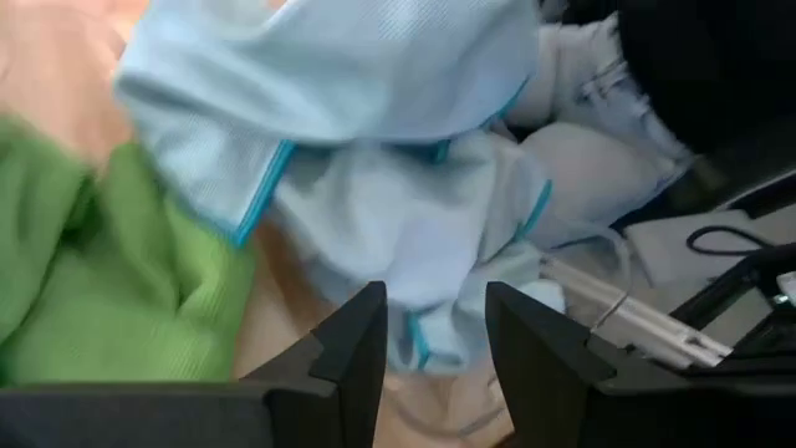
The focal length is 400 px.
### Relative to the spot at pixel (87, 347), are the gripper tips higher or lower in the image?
higher

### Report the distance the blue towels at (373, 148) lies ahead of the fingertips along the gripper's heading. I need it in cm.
10.4 centimeters

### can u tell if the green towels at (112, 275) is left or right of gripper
left

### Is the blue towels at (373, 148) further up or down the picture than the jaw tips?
up

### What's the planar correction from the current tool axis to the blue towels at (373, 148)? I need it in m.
0.024 meters left and 0.024 meters up

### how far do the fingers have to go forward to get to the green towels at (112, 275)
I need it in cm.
5.2 centimeters

